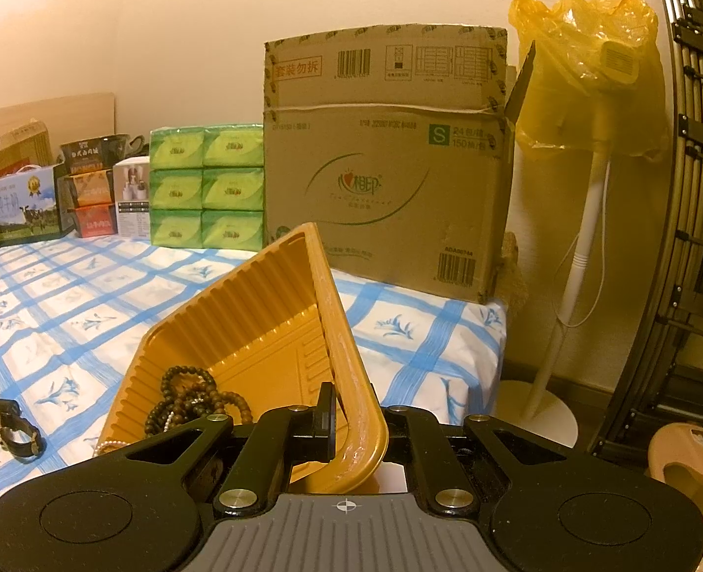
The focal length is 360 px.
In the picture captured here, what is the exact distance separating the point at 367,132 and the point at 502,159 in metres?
0.193

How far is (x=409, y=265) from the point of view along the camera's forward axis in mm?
546

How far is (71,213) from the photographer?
29.39 inches

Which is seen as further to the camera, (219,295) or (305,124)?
(305,124)

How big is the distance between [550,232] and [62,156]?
1303mm

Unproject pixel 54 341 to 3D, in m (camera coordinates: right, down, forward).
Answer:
(-0.383, 0.066, 0.359)

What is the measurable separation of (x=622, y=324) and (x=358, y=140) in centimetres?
90.0

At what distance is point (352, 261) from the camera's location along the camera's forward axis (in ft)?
1.928

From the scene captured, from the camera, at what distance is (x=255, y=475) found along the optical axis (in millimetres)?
60

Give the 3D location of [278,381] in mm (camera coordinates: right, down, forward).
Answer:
(-56, 72, 272)

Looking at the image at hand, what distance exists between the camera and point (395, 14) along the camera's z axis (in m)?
0.871

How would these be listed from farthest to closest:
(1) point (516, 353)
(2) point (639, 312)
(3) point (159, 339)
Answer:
(1) point (516, 353) > (2) point (639, 312) > (3) point (159, 339)

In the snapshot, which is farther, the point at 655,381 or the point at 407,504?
the point at 655,381

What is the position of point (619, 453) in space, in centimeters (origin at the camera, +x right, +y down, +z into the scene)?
(65.7, 39.7, 65.2)

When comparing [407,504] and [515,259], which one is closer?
[407,504]

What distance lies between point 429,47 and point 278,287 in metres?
0.373

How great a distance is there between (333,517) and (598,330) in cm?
111.3

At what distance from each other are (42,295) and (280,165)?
47.8 cm

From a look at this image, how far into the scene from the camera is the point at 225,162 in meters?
0.638

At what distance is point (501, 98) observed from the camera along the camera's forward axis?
1.306 ft

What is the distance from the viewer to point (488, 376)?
40.1 cm

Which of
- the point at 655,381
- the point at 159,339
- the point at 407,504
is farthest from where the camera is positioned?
the point at 655,381

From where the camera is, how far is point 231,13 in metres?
1.091
